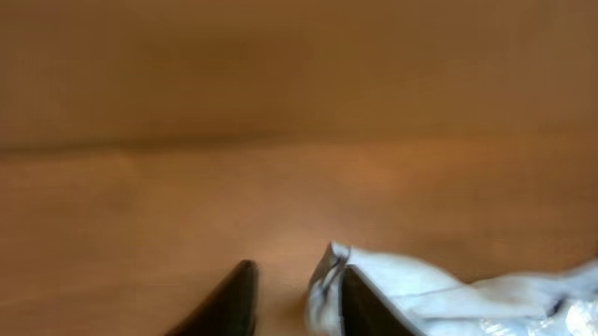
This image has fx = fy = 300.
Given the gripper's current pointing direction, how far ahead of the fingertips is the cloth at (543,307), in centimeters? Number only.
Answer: 17.2
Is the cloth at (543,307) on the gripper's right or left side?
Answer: right
